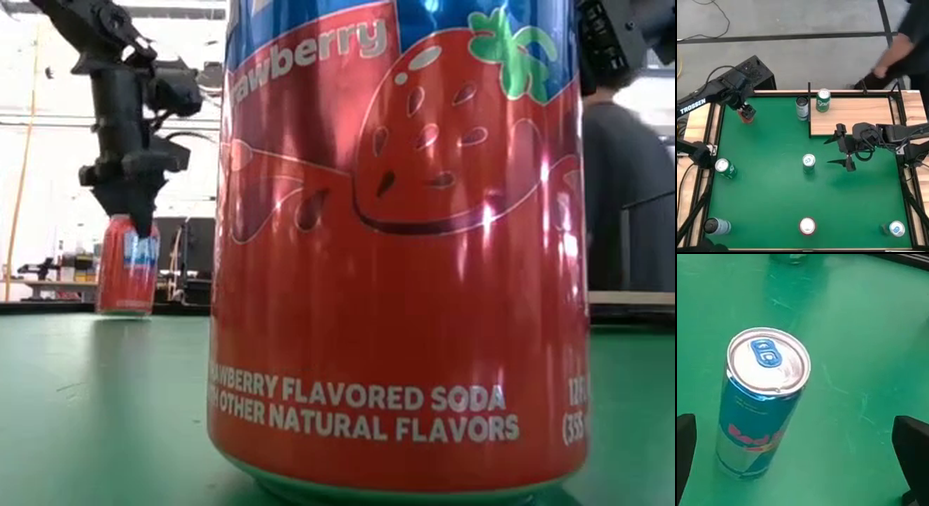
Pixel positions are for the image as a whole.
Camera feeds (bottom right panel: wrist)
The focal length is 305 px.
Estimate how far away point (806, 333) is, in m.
0.403
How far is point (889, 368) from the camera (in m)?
0.390
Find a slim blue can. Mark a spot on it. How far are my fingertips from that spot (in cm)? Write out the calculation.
Where the fingertips would meet: pixel (798, 426), depth ≈ 10.9 cm
Slim blue can: pixel (763, 397), depth ≈ 17.1 cm
Forward = object depth - fingertip depth = 17.1 - 10.9 = 6.2 cm
Right of the fingertips ≈ -1.4 cm
Down from the fingertips ≈ -0.6 cm
Straight-line distance = √(forward² + right² + down²) = √(6.2² + (-1.4)² + (-0.6)²) = 6.4 cm
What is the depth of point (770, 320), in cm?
40.7
